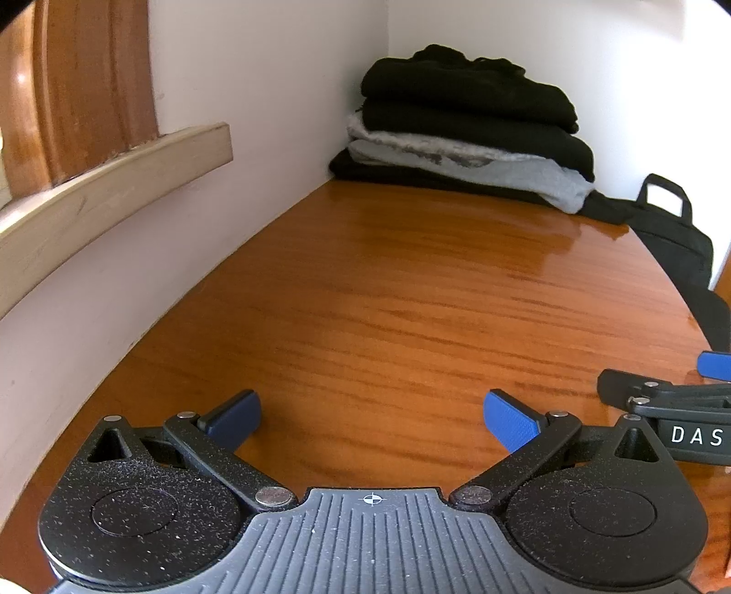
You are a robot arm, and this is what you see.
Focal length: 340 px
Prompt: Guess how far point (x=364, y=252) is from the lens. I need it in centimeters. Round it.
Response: 28 cm or so.

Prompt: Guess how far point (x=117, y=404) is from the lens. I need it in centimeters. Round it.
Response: 16 cm or so.

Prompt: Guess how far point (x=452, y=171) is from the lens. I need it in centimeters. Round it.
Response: 40 cm or so.

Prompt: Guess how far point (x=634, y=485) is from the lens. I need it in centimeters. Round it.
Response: 5 cm or so.

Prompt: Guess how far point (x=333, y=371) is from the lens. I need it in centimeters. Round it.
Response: 18 cm or so.

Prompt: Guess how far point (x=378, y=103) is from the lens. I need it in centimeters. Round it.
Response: 43 cm or so.

